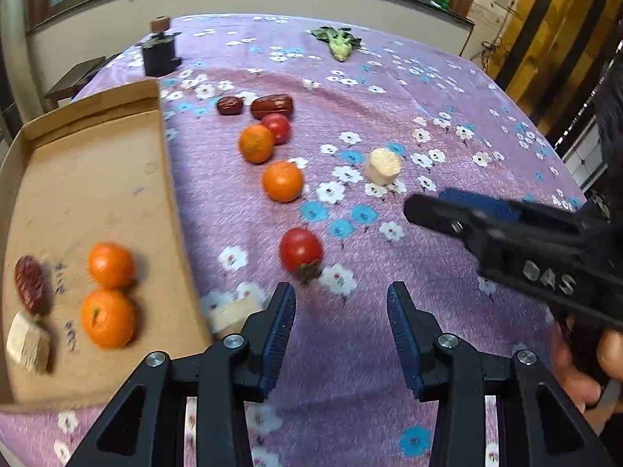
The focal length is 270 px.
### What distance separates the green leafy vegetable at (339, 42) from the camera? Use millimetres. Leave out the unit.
434

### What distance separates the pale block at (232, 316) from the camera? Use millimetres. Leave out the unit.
129

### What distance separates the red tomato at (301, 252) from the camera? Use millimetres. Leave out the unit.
162

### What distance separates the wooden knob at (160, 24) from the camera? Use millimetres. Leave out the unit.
249

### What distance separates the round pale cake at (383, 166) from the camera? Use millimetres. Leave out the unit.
236

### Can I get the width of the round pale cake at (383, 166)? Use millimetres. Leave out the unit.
31

